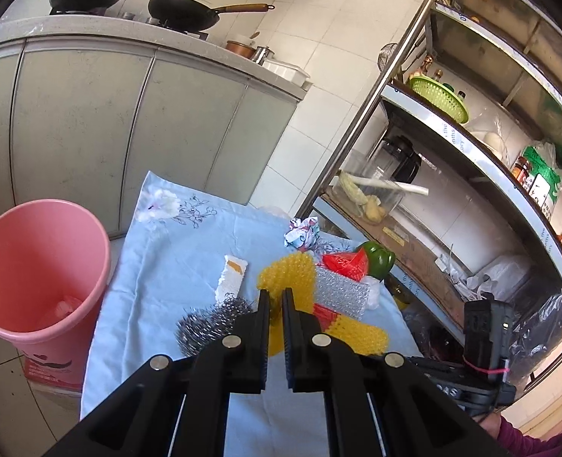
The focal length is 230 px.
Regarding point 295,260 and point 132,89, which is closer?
point 295,260

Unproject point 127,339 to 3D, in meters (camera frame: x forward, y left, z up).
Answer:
(0.169, 0.145, -0.104)

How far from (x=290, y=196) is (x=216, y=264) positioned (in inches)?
36.52

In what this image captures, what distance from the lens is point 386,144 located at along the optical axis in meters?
0.755

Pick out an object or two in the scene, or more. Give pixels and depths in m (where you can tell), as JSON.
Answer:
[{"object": "pink bin", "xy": [43, 268]}, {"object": "crumpled wrapper", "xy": [302, 232], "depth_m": 0.414}, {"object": "green pepper", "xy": [379, 259], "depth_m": 0.428}, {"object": "white foam strip", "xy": [233, 280], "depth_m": 0.285}, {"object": "blue-clothed table", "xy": [172, 276], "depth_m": 0.262}, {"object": "steel wool ball", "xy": [210, 325]}]

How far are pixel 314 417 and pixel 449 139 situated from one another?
0.627m

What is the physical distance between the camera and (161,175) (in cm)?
75.6

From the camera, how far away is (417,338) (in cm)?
75.5

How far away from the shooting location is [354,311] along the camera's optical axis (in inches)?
12.93

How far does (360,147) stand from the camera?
947 mm

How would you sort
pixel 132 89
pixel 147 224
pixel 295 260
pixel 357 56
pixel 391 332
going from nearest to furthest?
pixel 295 260
pixel 147 224
pixel 391 332
pixel 132 89
pixel 357 56

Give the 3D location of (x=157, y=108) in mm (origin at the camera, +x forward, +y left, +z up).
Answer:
(569, 367, 365)

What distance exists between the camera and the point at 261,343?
7.9 centimetres

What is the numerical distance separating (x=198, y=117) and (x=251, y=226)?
0.532 metres

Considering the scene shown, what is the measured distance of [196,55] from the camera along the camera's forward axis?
0.519m

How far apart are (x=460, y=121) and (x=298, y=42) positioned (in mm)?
935

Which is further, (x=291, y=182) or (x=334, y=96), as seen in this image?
(x=291, y=182)

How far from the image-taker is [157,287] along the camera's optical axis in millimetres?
239
